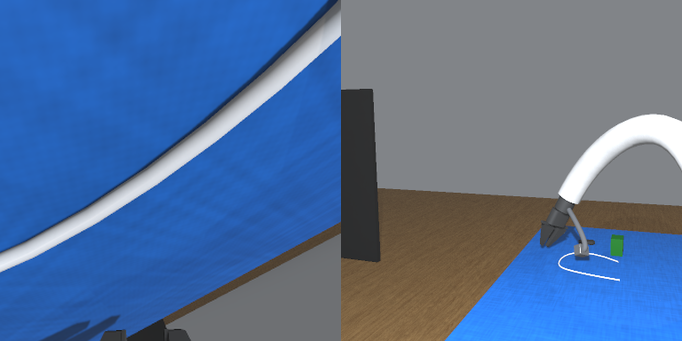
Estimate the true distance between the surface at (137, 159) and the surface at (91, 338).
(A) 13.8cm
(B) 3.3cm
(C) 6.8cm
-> (A) 13.8cm
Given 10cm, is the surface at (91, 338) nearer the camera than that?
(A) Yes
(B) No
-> (B) No
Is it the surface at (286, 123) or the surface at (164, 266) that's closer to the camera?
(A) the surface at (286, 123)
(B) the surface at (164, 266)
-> (A) the surface at (286, 123)
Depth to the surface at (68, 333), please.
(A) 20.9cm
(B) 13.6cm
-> (B) 13.6cm
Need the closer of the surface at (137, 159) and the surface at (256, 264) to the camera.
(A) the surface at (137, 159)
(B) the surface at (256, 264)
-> (A) the surface at (137, 159)
